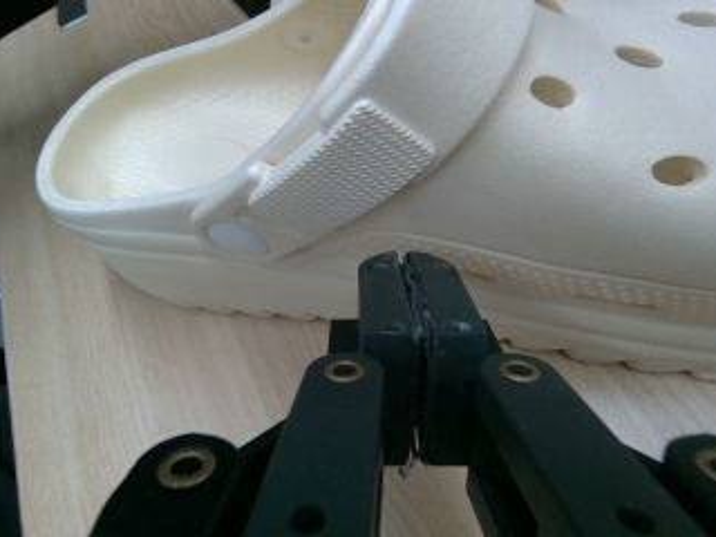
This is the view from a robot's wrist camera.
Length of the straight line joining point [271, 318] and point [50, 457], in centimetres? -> About 9.1 cm apart.
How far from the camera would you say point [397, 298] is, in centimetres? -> Its depth is about 8.8 cm.
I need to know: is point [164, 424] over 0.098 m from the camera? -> Yes
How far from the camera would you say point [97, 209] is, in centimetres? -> It's 14.8 cm away.
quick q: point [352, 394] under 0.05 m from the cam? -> No
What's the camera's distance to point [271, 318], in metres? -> That's 0.172 m.
